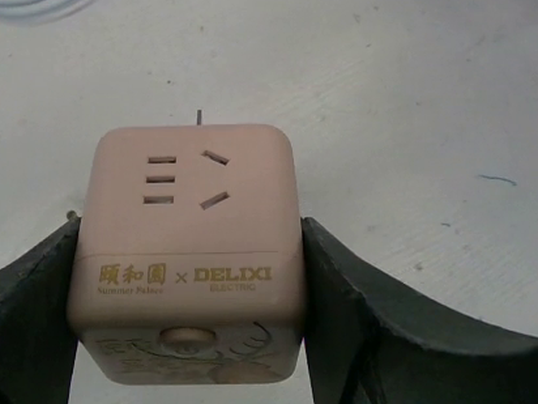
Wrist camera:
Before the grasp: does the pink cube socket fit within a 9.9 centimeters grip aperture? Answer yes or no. yes
